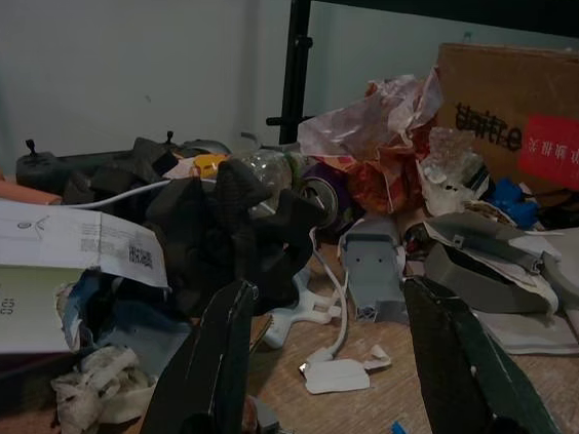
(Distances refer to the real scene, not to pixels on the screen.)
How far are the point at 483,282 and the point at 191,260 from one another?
21.1 centimetres

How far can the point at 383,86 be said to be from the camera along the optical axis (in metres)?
0.377

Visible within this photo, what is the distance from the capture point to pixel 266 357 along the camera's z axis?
0.253 m

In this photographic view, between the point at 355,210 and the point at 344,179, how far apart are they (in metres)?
0.031

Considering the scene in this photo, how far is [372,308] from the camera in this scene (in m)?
0.299

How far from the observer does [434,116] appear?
0.376 metres

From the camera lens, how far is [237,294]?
0.095 m

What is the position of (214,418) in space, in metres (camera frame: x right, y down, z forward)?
(-0.012, 0.032, 0.064)

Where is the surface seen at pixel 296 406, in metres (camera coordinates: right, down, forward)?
(0.004, 0.103, 0.222)

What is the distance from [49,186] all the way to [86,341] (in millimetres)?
238

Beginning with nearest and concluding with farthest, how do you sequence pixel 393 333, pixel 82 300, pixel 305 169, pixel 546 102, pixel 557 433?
pixel 557 433
pixel 82 300
pixel 393 333
pixel 305 169
pixel 546 102

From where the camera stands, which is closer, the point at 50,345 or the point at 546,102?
the point at 50,345

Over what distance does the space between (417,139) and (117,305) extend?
26.5cm

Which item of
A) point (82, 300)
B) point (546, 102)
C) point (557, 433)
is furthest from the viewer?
point (546, 102)

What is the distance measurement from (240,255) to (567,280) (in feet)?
0.787

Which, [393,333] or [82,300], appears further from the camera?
[393,333]

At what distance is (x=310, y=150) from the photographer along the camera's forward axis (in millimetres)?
380

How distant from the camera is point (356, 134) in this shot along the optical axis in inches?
15.09

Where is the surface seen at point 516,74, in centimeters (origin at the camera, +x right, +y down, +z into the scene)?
(27.0, -16.9, 48.6)

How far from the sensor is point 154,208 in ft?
0.803

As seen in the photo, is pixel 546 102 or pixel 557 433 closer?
pixel 557 433

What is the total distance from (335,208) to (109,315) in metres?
0.205

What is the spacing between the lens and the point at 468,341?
0.077 m
